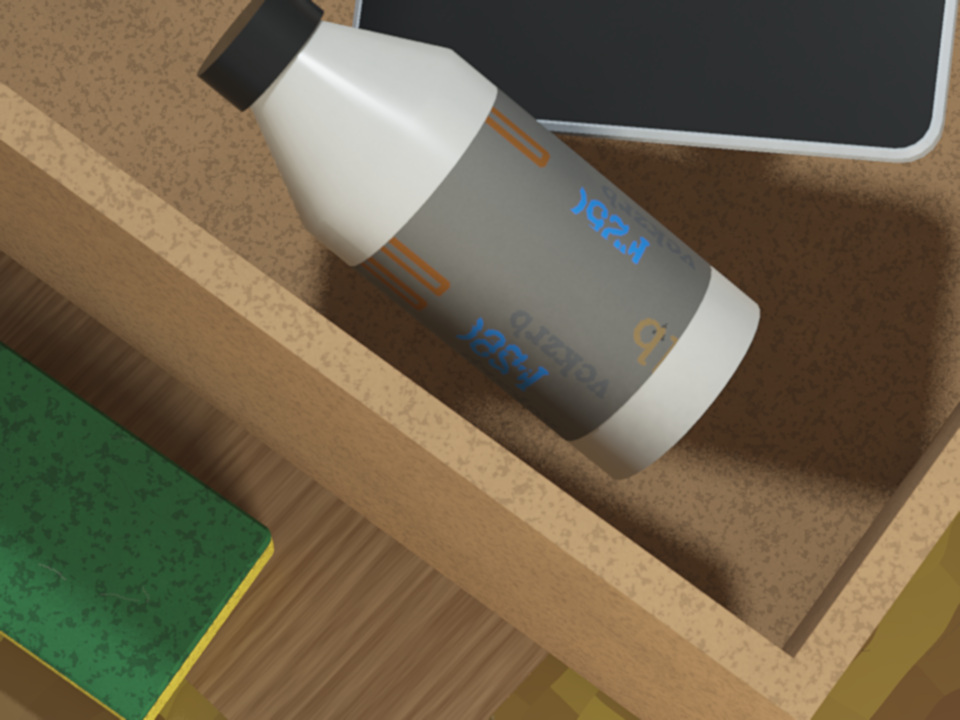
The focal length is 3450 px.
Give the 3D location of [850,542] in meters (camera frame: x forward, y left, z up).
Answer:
(0.927, -0.100, -0.049)

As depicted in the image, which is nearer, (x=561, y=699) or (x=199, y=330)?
(x=199, y=330)

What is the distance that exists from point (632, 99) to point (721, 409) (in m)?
0.150

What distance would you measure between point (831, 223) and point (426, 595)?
15.1cm

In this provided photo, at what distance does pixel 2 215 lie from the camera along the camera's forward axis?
878 mm

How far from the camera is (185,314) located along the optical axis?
82.0 centimetres

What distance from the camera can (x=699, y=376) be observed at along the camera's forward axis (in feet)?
2.576

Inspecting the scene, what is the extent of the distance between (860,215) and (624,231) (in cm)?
17.5

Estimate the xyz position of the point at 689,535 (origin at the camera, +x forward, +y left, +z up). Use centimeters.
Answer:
(92.6, -5.6, -4.7)

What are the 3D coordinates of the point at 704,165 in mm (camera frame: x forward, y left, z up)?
(947, -62, 53)

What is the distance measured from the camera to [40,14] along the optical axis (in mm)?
951

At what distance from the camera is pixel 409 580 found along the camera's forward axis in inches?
36.43

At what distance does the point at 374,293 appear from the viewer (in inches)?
36.91

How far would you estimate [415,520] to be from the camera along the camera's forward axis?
0.869m

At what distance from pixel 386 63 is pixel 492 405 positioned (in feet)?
0.581

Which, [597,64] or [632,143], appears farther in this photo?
[632,143]

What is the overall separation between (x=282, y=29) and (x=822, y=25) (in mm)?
126

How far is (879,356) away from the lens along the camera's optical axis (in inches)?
36.90

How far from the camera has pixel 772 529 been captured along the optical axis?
3.042 feet
